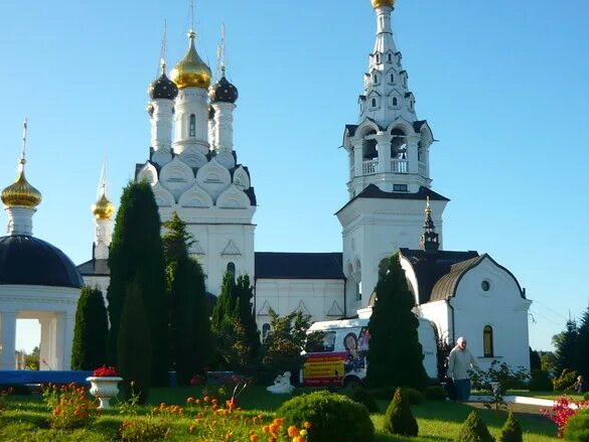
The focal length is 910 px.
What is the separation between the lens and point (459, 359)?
21.4m

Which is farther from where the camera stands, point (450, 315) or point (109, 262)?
point (450, 315)

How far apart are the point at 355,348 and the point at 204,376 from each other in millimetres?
5131

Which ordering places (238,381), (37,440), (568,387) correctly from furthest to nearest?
1. (568,387)
2. (238,381)
3. (37,440)

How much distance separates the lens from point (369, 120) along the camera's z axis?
57818mm

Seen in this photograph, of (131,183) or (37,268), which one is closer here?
(131,183)

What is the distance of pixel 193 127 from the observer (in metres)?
58.9

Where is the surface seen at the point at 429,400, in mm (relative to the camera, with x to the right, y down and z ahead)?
(3218, 4273, 21580)

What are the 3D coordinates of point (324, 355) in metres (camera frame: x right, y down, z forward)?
(0.85, 3.79, 25.44)

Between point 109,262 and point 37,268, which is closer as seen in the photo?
point 109,262

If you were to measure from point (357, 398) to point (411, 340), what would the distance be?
20.5 feet

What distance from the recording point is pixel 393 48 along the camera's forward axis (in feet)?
196

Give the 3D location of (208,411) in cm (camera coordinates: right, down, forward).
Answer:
(-132, 293, 1400)

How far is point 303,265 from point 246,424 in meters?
47.4

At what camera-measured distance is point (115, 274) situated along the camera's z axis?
2256 centimetres

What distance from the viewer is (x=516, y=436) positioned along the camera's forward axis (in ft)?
42.4

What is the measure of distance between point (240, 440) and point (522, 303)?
28926 millimetres

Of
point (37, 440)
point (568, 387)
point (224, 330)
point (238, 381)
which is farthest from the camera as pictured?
point (568, 387)

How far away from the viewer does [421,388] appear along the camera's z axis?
2299 cm

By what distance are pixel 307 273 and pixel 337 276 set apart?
200 cm

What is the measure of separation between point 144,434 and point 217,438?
1.47 meters

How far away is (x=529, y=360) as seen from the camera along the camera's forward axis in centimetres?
3908

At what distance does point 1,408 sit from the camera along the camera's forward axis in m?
15.1
